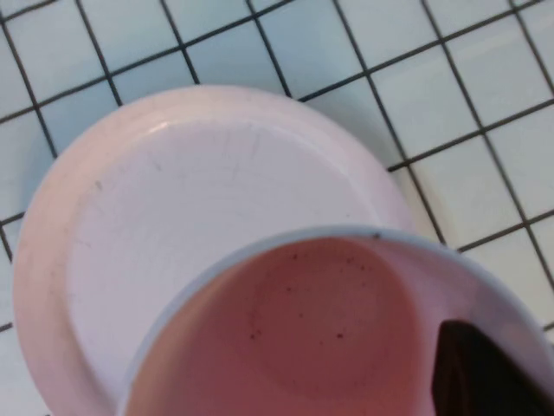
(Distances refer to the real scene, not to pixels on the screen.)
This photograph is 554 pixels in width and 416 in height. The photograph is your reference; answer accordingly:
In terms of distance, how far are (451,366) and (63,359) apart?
23.5cm

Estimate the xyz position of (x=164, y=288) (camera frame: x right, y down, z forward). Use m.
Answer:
(-0.058, 0.040, 0.285)

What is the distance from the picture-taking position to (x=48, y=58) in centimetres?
31.6

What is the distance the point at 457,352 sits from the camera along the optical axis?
0.098m

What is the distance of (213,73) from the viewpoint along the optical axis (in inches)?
12.14

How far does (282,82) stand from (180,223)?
0.332ft

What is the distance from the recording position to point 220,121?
28.7cm

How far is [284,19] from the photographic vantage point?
305 millimetres

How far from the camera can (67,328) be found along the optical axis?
28.5 cm

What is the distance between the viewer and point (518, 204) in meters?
0.292

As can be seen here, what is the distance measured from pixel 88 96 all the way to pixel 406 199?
0.640ft

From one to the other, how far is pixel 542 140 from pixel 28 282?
0.290 meters

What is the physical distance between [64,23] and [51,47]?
0.052ft

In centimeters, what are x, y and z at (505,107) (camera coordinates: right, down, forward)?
(13.1, -5.9, 29.4)

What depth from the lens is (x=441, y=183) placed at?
29.5 centimetres

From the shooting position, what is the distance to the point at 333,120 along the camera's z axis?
29.9cm

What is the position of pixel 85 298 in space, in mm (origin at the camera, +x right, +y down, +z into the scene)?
(-100, 46, 286)

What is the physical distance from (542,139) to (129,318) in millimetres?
247
